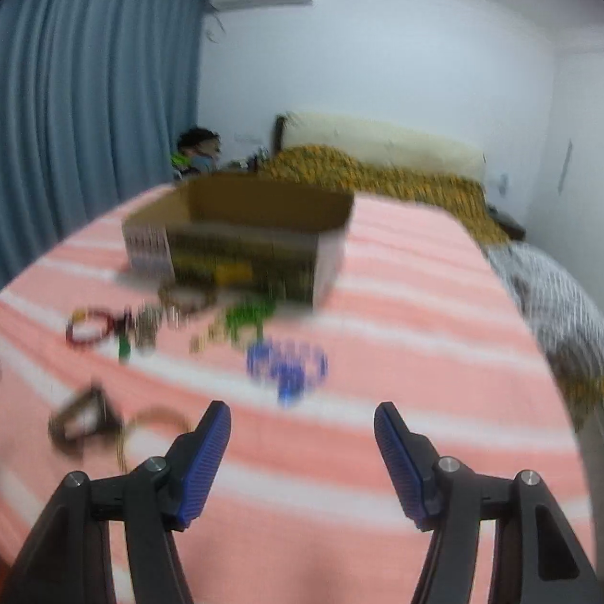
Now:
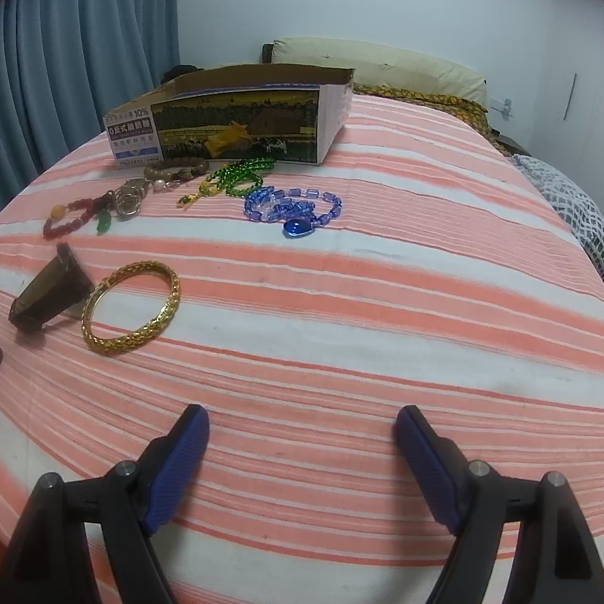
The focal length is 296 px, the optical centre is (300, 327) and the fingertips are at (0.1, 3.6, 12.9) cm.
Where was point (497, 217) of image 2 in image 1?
[466, 362]
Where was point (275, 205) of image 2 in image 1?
[273, 367]
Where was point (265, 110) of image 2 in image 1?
[268, 256]
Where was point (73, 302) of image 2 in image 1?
[105, 432]
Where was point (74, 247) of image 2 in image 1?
[99, 373]
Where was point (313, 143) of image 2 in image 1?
[310, 288]
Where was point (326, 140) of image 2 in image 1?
[322, 283]
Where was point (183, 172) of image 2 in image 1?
[194, 304]
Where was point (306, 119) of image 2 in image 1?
[304, 270]
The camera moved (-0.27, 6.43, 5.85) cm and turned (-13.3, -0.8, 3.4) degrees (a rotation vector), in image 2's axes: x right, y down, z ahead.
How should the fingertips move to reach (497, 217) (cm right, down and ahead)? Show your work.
Match in image 1: (466, 362)
Lens distortion: too large to triangulate
Depth: about 22.2 cm
Right of the camera: about 18.8 cm
Down from the camera: about -10.5 cm
Offset = (right, down, depth) - fingertips = (18.8, -10.5, 22.2) - (0.1, 3.6, 12.9) = (18.7, -14.1, 9.3) cm
Would the fingertips close on that exact spot? no
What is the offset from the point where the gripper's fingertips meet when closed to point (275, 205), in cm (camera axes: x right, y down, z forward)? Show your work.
Match in image 1: (273, 367)
Lens distortion: too large to triangulate
Depth: about 21.1 cm
Right of the camera: about -1.9 cm
Down from the camera: about -9.3 cm
Offset = (right, down, depth) - fingertips = (-1.9, -9.3, 21.1) - (0.1, 3.6, 12.9) = (-2.0, -12.9, 8.2) cm
Would the fingertips close on that exact spot? no
